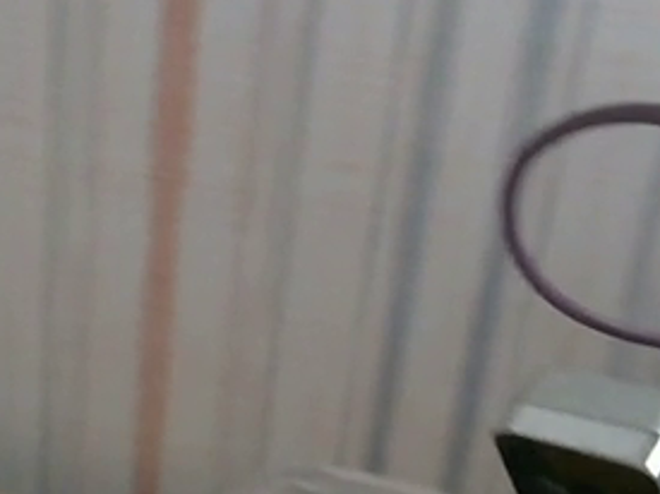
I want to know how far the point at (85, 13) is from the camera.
~0.834 m
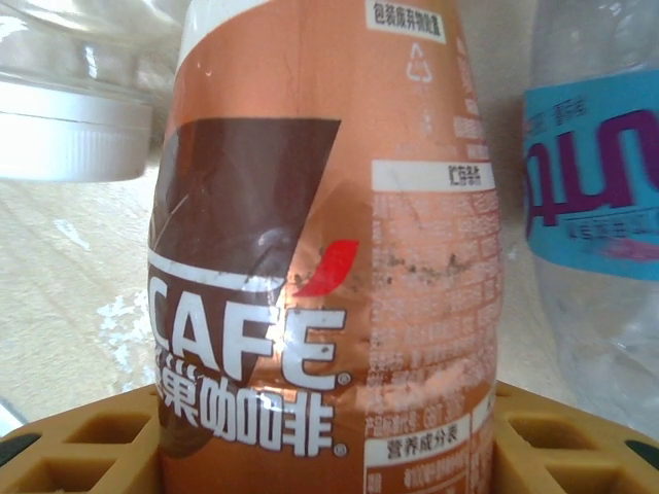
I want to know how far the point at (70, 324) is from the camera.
~0.125 m
